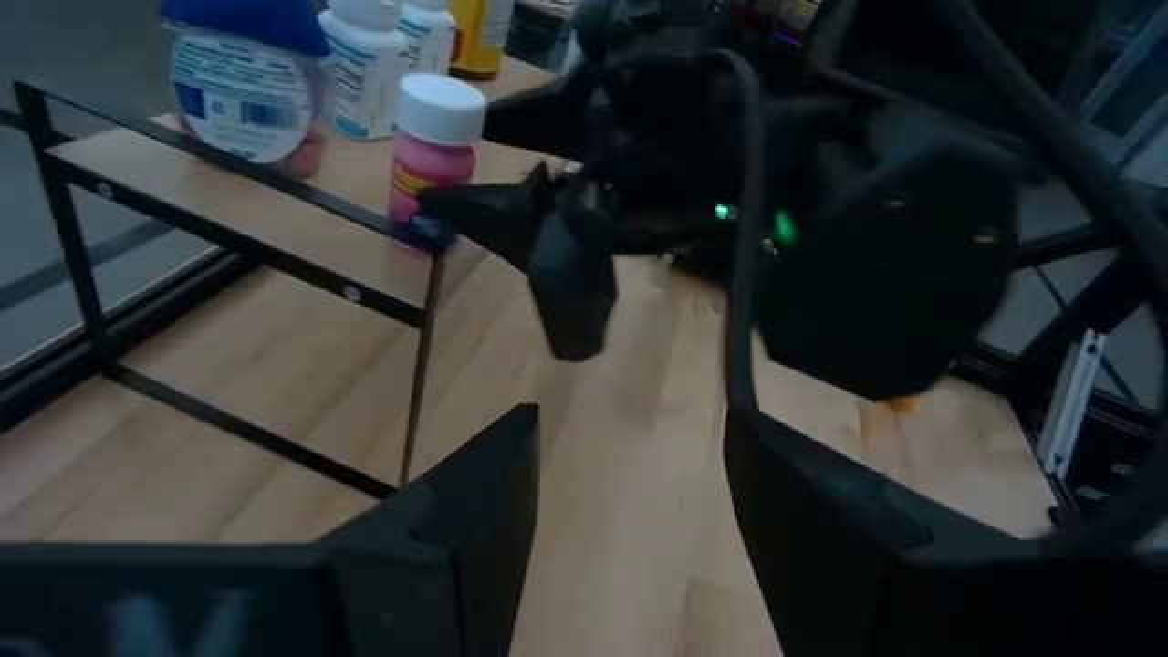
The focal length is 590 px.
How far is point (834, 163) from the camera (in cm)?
17.4
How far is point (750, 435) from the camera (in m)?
0.093
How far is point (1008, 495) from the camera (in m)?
0.534
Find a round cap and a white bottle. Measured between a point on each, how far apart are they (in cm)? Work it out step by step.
Round cap: at (440, 101), depth ≈ 25.5 cm
White bottle: at (367, 26), depth ≈ 33.2 cm
Difference across the image ≈ 9.5 cm
Depth difference = 33.2 - 25.5 = 7.7 cm
Total distance = √(difference across the image² + depth difference²) = √(9.5² + 7.7²) = 12.2 cm
